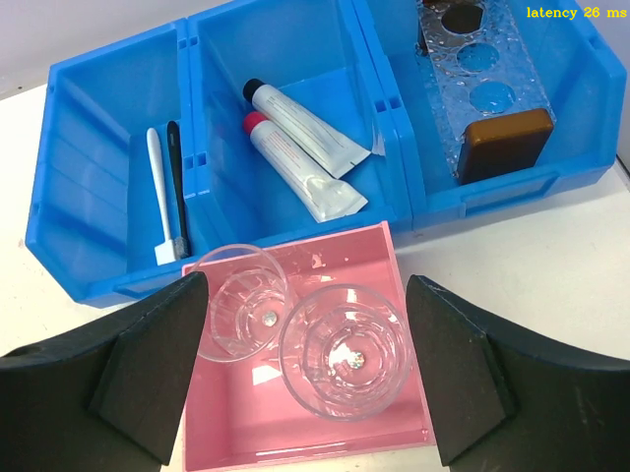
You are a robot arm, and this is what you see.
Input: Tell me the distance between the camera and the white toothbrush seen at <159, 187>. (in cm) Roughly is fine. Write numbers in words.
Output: Forty-two centimetres.
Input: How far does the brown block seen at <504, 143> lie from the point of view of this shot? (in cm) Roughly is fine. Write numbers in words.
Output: Twenty-nine centimetres.
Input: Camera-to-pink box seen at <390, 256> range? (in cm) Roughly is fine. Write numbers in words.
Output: Twenty-seven centimetres.
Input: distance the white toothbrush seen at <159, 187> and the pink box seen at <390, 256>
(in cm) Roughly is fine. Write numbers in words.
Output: Twenty-seven centimetres.
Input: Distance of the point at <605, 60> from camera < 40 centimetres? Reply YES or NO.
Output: YES.
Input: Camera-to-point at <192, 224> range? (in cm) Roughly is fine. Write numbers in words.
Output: Forty-one centimetres.
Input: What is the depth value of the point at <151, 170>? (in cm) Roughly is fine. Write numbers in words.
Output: Forty-five centimetres.
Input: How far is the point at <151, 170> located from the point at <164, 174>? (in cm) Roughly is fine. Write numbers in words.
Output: Two centimetres.
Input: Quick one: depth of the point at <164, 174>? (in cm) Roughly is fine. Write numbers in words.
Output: Forty-four centimetres.
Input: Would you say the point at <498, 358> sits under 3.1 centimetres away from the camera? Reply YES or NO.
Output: NO.
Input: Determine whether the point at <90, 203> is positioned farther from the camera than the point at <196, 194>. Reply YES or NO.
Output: YES.
